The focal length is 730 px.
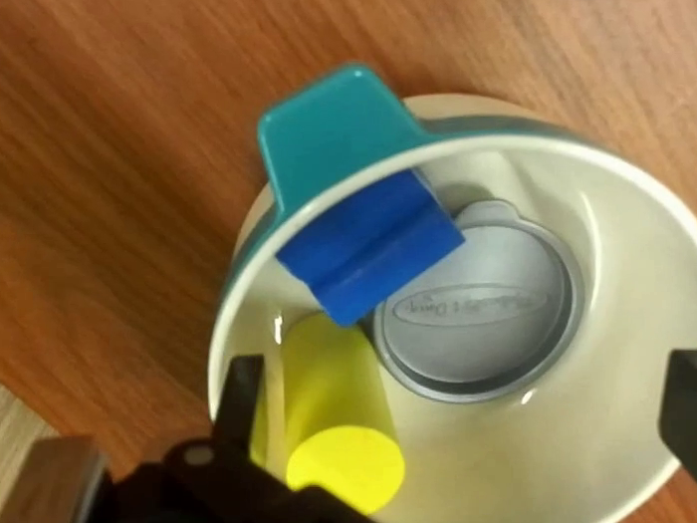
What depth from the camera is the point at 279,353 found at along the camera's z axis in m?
0.211

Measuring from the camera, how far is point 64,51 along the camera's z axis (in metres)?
0.196

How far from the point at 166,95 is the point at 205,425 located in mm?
113

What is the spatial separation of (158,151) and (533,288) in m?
0.117

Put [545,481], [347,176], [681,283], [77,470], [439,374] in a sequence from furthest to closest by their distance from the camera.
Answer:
[439,374]
[545,481]
[681,283]
[347,176]
[77,470]

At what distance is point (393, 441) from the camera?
0.578ft

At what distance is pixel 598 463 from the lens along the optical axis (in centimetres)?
19.9

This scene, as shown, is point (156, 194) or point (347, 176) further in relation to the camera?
point (156, 194)

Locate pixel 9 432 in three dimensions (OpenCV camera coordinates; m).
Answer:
(-0.122, 0.062, 0.257)

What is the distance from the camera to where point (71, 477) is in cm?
10.4

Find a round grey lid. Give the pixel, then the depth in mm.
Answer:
(479,310), 222 mm

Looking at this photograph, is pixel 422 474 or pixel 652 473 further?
pixel 422 474

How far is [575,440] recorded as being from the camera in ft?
0.685

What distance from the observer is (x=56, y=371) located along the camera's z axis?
0.770 ft

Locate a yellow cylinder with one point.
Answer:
(347,465)

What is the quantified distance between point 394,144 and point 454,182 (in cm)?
6.7

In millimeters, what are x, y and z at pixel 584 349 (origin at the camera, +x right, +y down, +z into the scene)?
(72, 27, 222)

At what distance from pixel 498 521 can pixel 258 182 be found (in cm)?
11.9

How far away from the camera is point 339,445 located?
17.5 cm

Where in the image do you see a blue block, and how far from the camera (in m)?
[369, 248], 0.177 m
